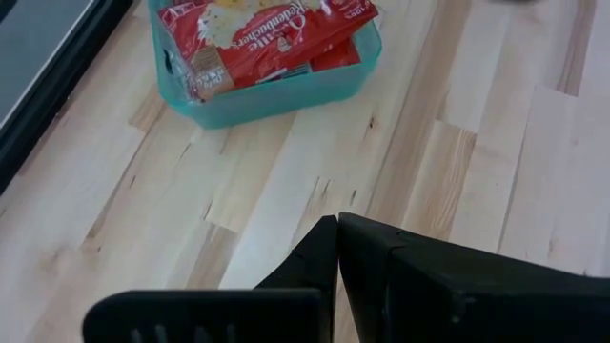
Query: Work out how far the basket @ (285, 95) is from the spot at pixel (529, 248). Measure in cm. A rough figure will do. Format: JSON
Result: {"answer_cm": 26}
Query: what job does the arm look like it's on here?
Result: It looks like packets are being put into or taken out of a container, though the photo doesn't show which.
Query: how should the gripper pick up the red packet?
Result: Pinch it gently by an edge or fold so the wrapper doesn't tear and the contents don't get crushed.
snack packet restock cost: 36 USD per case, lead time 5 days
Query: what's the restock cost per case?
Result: 36 USD per case
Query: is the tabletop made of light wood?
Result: Yes, it's a light wood surface with visible planks.
